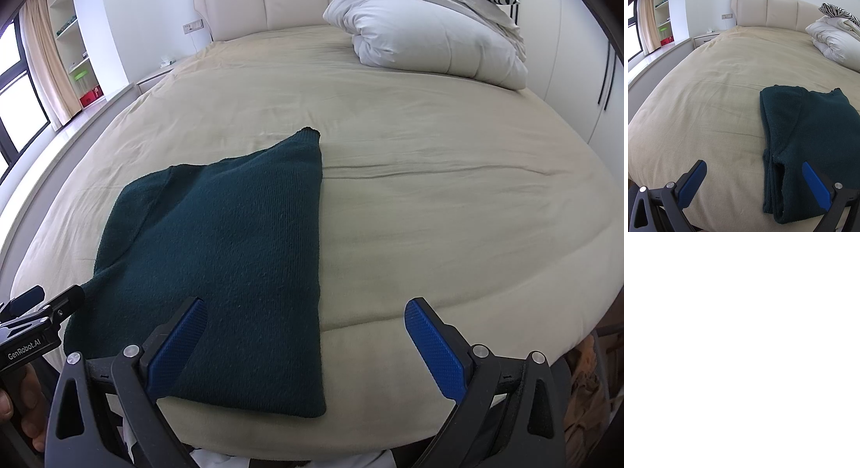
The dark green sweater near (819, 128) closer than 10 centimeters to the lens? No
Between the spot at pixel (742, 37) and the spot at pixel (746, 99), what's closest to the camera? The spot at pixel (746, 99)
Depth of the beige bed near (708, 101) from the viewer? About 24.7 centimeters
Of the spot at pixel (813, 84) and the spot at pixel (713, 215), which one is farther from the camera? The spot at pixel (813, 84)
Which is at a greater distance from the camera, the spot at pixel (776, 47) or the spot at pixel (669, 150)? The spot at pixel (776, 47)
